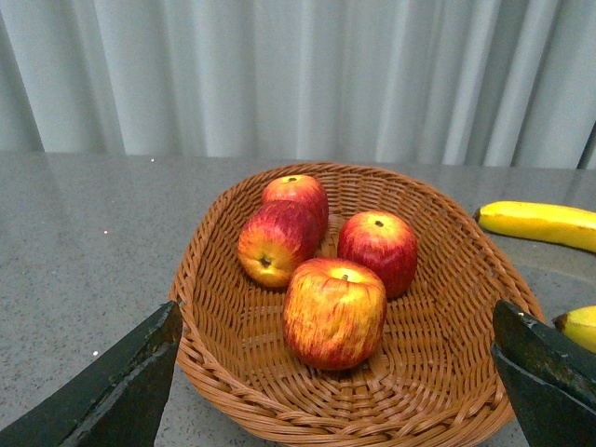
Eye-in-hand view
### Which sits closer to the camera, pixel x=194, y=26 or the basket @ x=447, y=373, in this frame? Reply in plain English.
Between pixel x=194, y=26 and the basket @ x=447, y=373, the one that comes first in depth is the basket @ x=447, y=373.

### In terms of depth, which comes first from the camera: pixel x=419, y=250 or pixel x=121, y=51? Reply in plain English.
Weighing pixel x=419, y=250 against pixel x=121, y=51 for camera distance, the nearer is pixel x=419, y=250.

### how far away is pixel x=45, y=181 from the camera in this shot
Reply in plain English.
Looking through the camera, pixel x=45, y=181 is about 55.5cm away.

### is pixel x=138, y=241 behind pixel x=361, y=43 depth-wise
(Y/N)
N

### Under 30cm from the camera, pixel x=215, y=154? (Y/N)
N

